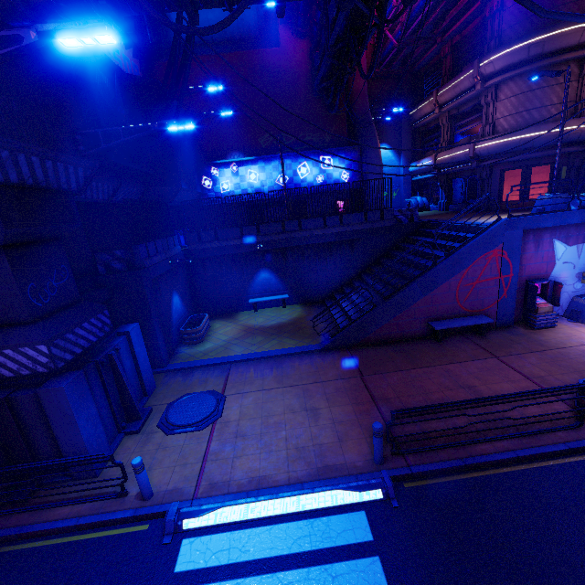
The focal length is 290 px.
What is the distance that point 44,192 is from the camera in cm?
762

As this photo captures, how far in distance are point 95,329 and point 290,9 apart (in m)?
22.0

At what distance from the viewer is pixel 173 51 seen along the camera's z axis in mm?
9141

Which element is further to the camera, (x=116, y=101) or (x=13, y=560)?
(x=116, y=101)

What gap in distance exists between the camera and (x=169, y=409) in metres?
9.66

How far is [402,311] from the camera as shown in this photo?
12375 mm

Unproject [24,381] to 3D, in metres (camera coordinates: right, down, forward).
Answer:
(-6.63, 2.20, 7.23)

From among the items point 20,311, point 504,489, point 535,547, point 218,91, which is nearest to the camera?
point 535,547

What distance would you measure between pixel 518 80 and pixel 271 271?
731 inches

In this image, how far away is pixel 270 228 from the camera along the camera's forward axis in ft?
57.2

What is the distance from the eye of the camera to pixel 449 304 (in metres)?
12.5

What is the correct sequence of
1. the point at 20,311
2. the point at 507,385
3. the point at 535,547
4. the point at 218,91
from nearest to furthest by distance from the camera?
the point at 535,547 → the point at 20,311 → the point at 507,385 → the point at 218,91

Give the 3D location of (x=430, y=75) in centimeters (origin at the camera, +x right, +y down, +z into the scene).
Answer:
(1211, -1898, 2558)

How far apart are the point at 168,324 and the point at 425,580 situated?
1241 cm

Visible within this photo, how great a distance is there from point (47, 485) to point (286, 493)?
20.3 ft

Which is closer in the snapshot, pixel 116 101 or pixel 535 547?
pixel 535 547

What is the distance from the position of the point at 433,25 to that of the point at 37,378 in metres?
29.0

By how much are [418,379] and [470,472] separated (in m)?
3.42

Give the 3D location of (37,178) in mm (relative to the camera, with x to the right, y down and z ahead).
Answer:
(-6288, -2801, 7199)

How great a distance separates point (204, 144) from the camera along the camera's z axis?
2231cm

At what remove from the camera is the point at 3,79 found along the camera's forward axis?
19.6 feet

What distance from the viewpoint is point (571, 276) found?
12.8 metres
